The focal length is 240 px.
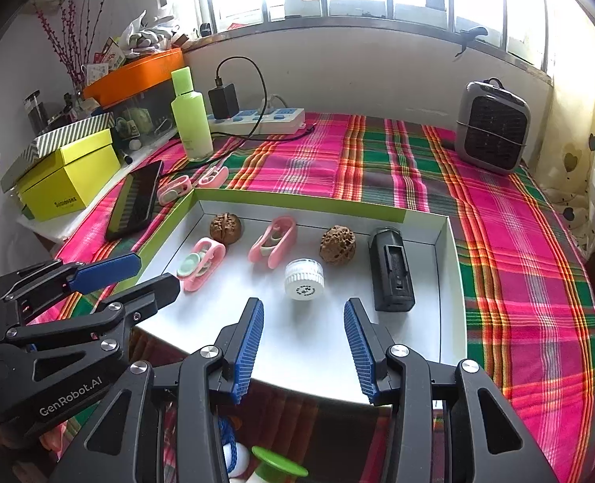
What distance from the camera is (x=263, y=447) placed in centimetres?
10.6

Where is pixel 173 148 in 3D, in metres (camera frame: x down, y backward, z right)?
(-0.187, -0.421, -0.249)

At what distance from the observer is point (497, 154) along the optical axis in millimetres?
252

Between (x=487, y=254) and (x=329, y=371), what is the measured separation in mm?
179

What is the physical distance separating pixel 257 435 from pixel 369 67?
608mm

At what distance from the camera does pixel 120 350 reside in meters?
0.067

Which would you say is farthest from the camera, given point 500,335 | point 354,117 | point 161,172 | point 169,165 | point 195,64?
point 195,64

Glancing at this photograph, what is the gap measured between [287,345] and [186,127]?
33.1 centimetres

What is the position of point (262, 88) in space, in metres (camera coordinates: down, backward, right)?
(-0.371, -0.506, -0.086)

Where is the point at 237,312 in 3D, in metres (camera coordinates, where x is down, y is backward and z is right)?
(0.053, -0.172, -0.045)

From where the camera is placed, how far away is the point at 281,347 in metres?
0.152

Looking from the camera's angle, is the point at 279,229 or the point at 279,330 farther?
the point at 279,229

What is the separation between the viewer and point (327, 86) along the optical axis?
47.1 cm

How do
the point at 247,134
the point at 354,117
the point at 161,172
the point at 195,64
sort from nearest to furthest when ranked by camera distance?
the point at 161,172 → the point at 247,134 → the point at 354,117 → the point at 195,64

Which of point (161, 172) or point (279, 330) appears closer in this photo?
point (279, 330)

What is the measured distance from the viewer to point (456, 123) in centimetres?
42.9

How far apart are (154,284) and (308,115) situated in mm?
449

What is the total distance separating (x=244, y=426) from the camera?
0.117m

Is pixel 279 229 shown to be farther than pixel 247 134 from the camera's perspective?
No

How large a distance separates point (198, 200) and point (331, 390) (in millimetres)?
213

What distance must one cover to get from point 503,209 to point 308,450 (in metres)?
0.322

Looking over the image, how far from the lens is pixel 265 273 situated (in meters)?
0.194

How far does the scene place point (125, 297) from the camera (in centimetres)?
9.9
